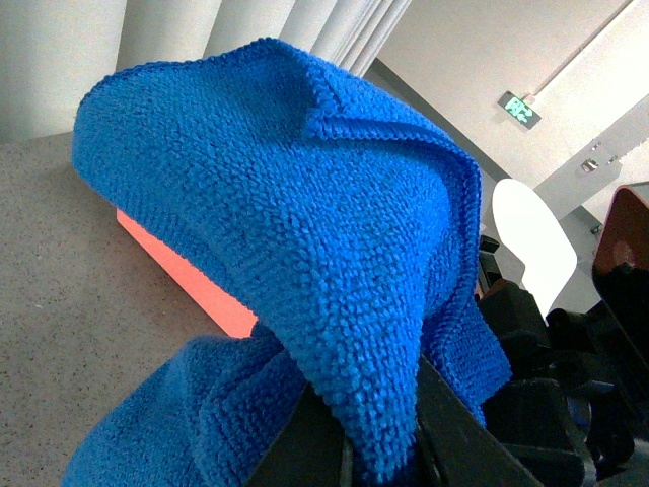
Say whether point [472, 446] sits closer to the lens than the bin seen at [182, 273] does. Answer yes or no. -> Yes.
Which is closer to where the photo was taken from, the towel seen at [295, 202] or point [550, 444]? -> towel seen at [295, 202]
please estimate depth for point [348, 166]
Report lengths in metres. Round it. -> 0.09
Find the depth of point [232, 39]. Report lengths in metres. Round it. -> 0.62
